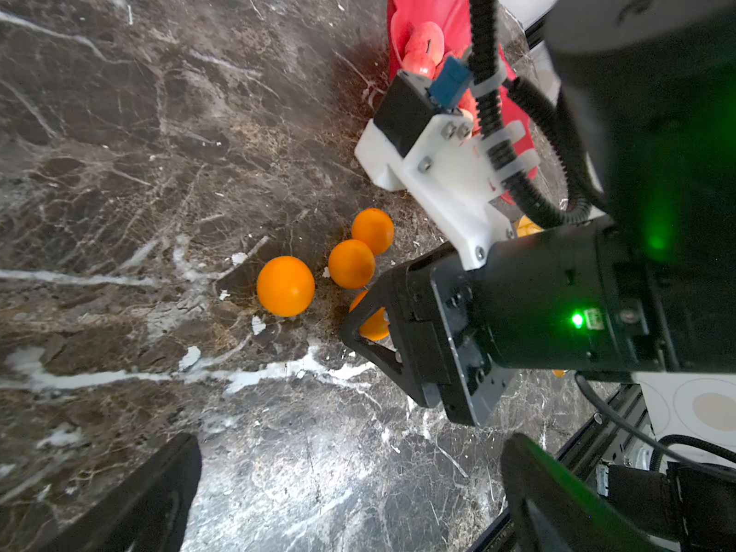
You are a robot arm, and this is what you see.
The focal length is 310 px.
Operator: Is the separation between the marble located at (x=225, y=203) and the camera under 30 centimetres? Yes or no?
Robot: yes
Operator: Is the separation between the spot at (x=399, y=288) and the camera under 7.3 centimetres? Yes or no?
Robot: no
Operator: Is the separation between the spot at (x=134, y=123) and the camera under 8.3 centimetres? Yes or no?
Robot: no
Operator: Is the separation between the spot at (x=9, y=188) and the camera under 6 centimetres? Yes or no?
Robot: no
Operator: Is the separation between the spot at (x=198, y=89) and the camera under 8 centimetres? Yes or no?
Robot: no
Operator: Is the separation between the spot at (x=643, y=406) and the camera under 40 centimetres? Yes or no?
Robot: no
